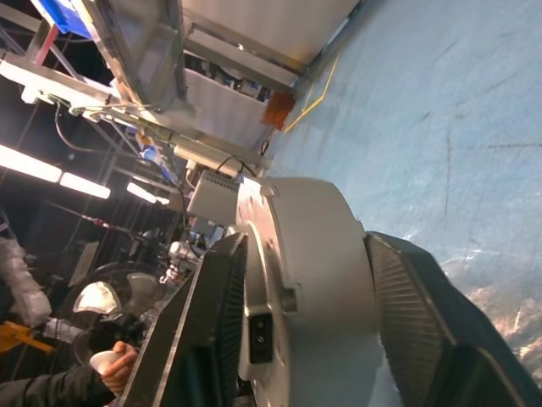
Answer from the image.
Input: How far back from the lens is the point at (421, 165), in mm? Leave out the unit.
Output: 241
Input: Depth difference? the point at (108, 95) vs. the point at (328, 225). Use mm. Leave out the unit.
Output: 763
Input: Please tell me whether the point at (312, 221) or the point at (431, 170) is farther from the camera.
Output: point at (431, 170)
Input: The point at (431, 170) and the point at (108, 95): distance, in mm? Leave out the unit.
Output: 865
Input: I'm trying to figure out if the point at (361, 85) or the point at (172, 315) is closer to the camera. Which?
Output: point at (172, 315)
